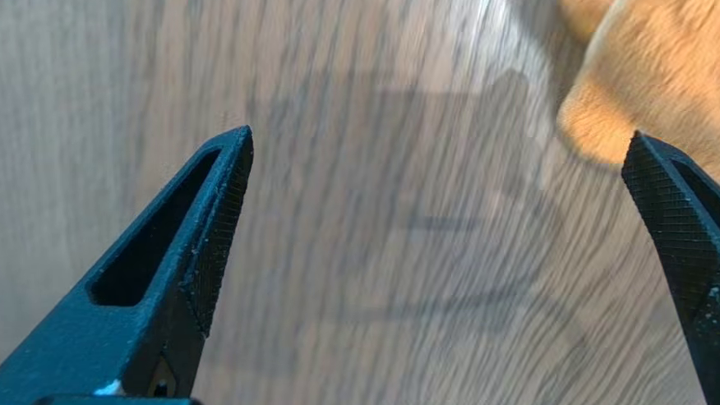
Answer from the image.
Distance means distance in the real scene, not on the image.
The straight-line distance between the point at [527, 165] and the point at [151, 306] is 145 mm.
Of the point at [368, 164] and the point at [212, 210], the one with the larger depth is the point at [368, 164].
The camera sees the point at [527, 165] at a depth of 186 mm.
The Euclidean distance from the point at [368, 164] to the point at [395, 306] measures 60 mm.
Looking at the point at [395, 306] and the point at [151, 306], the one further back is the point at [395, 306].
Out of the point at [220, 7] and the point at [332, 393], closest to the camera is the point at [220, 7].
The point at [212, 210] and the point at [220, 7] sit about 111 mm from each other.
